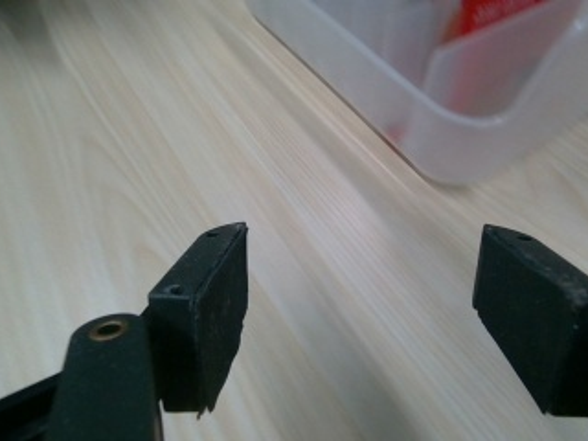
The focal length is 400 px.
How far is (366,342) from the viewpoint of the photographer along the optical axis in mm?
154

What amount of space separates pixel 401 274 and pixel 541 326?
95 mm

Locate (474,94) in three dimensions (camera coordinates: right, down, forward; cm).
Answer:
(7.8, -5.4, 16.6)

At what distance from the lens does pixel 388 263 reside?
17.1cm

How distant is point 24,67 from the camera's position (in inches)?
10.70

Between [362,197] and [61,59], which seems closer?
[362,197]

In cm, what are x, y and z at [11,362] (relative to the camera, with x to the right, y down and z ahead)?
(-11.0, 5.6, 16.3)

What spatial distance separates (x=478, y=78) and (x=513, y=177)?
0.057 meters

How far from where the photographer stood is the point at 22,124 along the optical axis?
0.241m

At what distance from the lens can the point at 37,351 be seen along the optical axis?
0.165 meters

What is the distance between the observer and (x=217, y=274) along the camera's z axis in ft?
0.258

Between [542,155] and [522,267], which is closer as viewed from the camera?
[522,267]

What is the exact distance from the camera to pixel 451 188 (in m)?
0.190

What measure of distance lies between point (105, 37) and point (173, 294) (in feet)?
0.906

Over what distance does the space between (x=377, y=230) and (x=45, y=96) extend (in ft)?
0.715

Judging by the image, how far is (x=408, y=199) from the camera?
18.9 cm

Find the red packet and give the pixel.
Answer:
(486,15)

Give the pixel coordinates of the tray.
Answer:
(486, 118)

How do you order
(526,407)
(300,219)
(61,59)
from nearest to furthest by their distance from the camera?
(526,407)
(300,219)
(61,59)
